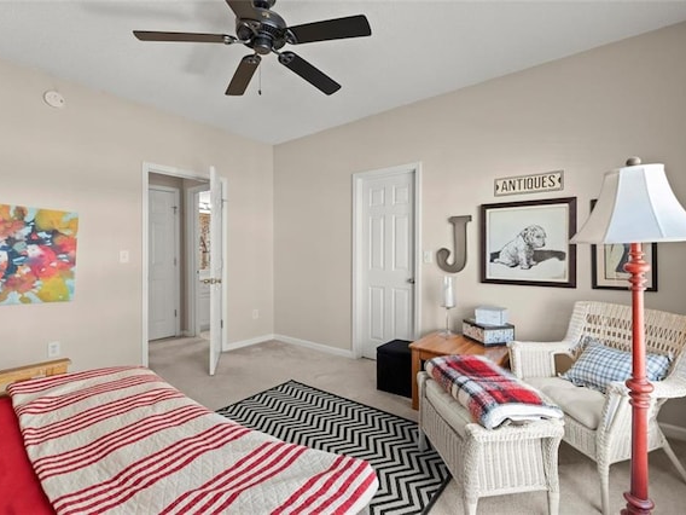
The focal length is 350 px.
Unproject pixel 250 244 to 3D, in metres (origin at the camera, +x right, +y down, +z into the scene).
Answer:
(-1.20, -0.17, 4.63)

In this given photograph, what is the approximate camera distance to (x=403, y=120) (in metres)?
3.59

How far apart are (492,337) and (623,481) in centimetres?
109

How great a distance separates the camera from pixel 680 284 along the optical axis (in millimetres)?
2250

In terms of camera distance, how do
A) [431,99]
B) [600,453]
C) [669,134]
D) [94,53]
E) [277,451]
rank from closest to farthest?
[277,451], [600,453], [669,134], [94,53], [431,99]

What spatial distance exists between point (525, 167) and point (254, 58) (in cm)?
220

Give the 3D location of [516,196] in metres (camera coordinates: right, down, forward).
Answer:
(1.44, -0.51, 2.90)

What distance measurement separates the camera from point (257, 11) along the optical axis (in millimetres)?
1739

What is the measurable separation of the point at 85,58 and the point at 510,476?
3.87 m

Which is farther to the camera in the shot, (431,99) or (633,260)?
(431,99)

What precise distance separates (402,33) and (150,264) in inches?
171

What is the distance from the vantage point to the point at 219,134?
14.0ft

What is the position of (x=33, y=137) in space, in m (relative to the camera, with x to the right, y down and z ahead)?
(-2.55, -0.99, 2.96)

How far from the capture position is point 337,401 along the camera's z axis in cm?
285

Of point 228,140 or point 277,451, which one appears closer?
point 277,451

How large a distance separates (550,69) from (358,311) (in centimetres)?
284

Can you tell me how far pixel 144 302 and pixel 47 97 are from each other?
1959mm

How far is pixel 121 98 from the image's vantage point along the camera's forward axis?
3.45 metres

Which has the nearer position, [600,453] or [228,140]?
[600,453]

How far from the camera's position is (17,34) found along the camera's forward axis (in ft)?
8.13

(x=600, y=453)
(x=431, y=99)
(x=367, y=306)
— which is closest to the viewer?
(x=600, y=453)

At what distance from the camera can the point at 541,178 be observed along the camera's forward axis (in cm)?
277

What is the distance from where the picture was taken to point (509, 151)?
294 cm
